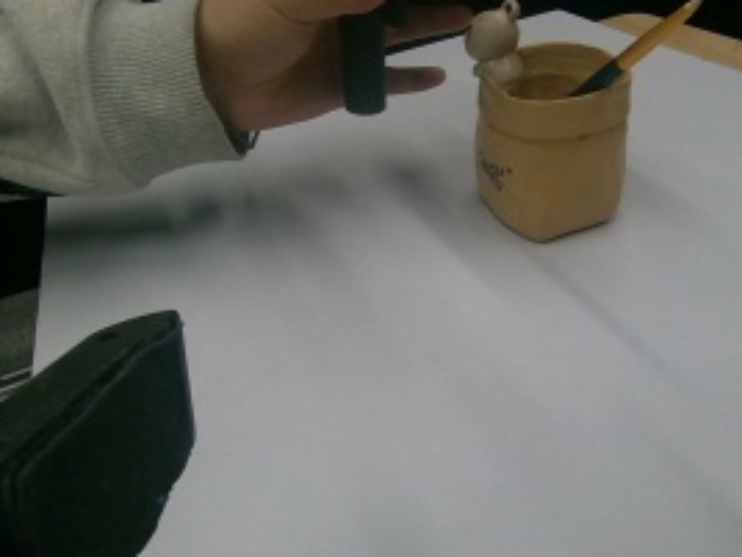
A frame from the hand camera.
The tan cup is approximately 7 centimetres in width.
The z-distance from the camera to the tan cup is 27 centimetres.
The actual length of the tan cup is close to 10 centimetres.
